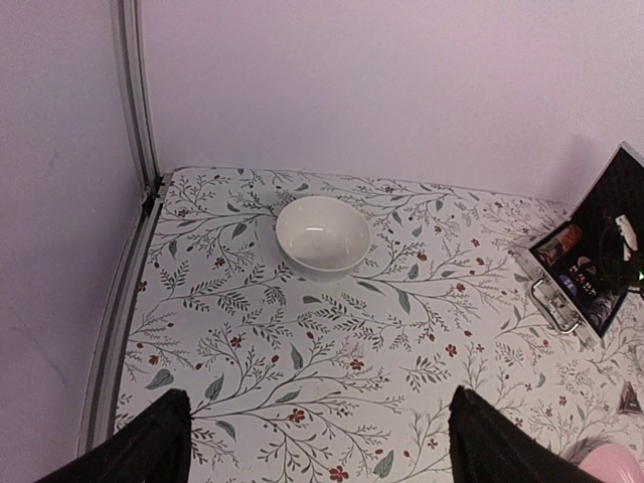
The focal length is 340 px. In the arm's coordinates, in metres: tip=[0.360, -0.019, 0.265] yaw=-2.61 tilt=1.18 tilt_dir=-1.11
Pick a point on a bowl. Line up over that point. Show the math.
Bowl: pixel (323, 233)
Spot straight below the gripper: (276, 464)
Error right in the picture ≈ 0.043 m
Error up in the picture ≈ 0.282 m
Picture right, in the arm's axes = (cos(yaw), sin(yaw)) = (cos(-2.61), sin(-2.61)) = (-0.862, -0.507)
Picture up, in the arm's axes = (-sin(yaw), cos(yaw)) = (0.507, -0.862)
Move = error right × picture right + error up × picture up = 0.043 × (-0.862, -0.507) + 0.282 × (0.507, -0.862) = (0.106, -0.265) m
Target = tip + move = (0.360, -0.019) + (0.106, -0.265) = (0.466, -0.284) m
Length of the move = √(0.106² + (-0.265)²) = 0.285 m
Lined up already (within 0.02 m)? 0.285 ≥ 0.02, so no
